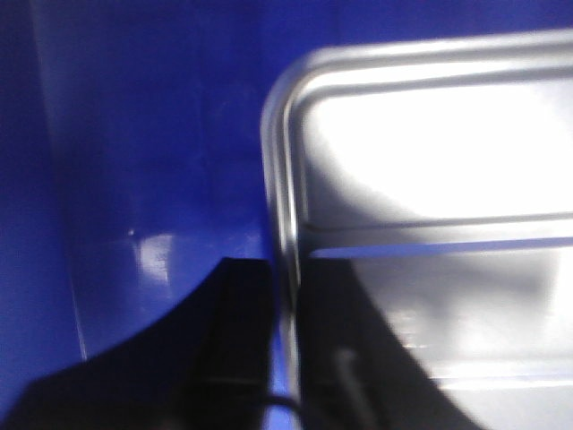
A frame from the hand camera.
**Question:** Need depth of the silver tray at [430, 243] from the camera.
A: 3 cm B: 2 cm C: 12 cm D: 6 cm
**Answer:** C: 12 cm

**Question:** Please tell me whether the surface at [542, 284] or the surface at [411, 377] is farther from the camera.
A: the surface at [542, 284] B: the surface at [411, 377]
**Answer:** A: the surface at [542, 284]

**Question:** camera to the surface at [470, 232] distance pls
A: 18 cm B: 28 cm C: 12 cm D: 43 cm
**Answer:** C: 12 cm

**Question:** How much more remote from the camera is the surface at [518, 208] than the surface at [153, 339]?
A: 4 cm B: 9 cm
**Answer:** A: 4 cm

**Question:** Figure out whether the surface at [400, 215] or the surface at [220, 374] is nearer the camera.
A: the surface at [220, 374] B: the surface at [400, 215]
**Answer:** A: the surface at [220, 374]

**Question:** How long would a straight line from the silver tray at [430, 243] to the surface at [411, 377] be?
A: 6 cm B: 12 cm
**Answer:** A: 6 cm

**Question:** Roughly how far is the surface at [220, 374] from the surface at [518, 208] in the actual scene?
A: 6 cm B: 9 cm
**Answer:** B: 9 cm

